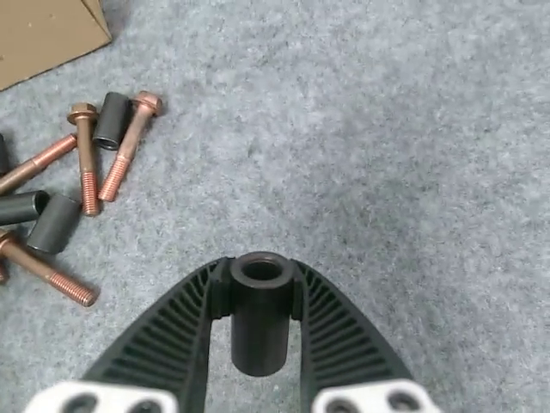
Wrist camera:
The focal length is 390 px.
Find the depth of point <406, 116>. I need it in cm.
Answer:
Measured from the camera, point <406, 116> is 25.0 centimetres away.
At what distance from the camera does the clamped sleeve at <259, 336> appear? I need it in cm.
Answer:
The clamped sleeve at <259, 336> lies at roughly 12.4 centimetres from the camera.
Depth estimate for point <10, 101>, please. I need it in cm.
Answer:
Point <10, 101> is at a depth of 27.9 centimetres.
What's the as-the-crow-flies distance from point <406, 116> to the slanting bolt at <30, 168>? I need it in cm.
Answer:
The real-world distance between point <406, 116> and the slanting bolt at <30, 168> is approximately 24.4 centimetres.
Can you tell how far point <361, 201> is from the camera? I need it in cm.
Answer:
The depth at point <361, 201> is 23.6 centimetres.
